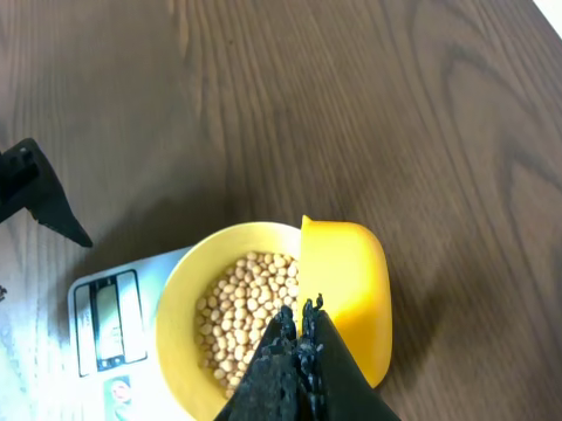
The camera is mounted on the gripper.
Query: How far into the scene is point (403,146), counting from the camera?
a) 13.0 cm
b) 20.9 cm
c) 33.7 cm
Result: c
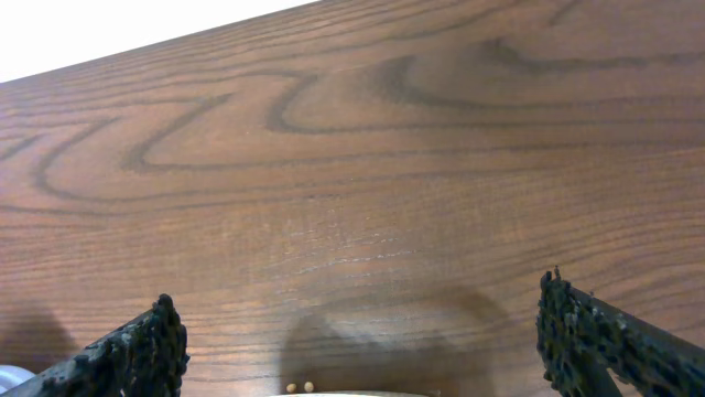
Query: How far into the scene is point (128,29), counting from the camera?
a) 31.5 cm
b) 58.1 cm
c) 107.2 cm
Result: a
